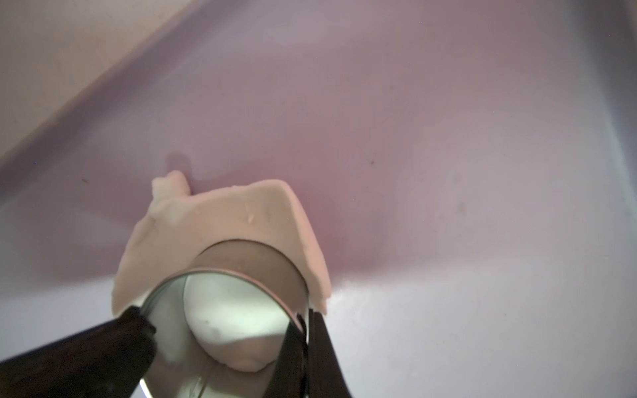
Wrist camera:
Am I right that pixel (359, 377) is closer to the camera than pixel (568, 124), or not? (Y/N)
N
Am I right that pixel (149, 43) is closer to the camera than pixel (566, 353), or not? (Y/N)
Y
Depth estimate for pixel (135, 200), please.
106 mm
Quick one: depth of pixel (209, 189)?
104 mm
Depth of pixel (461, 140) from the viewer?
99 mm
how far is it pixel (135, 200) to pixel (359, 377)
144 mm
